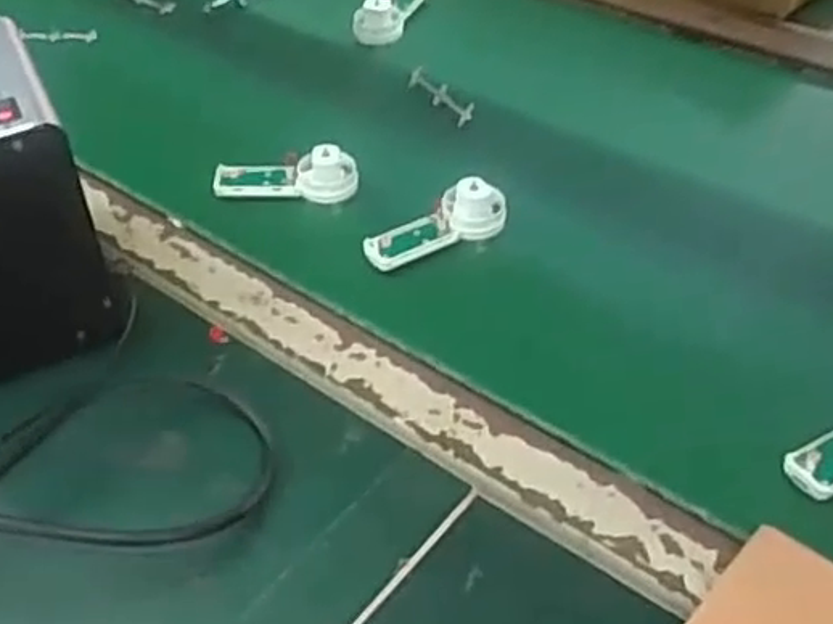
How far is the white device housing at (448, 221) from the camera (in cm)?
60.9
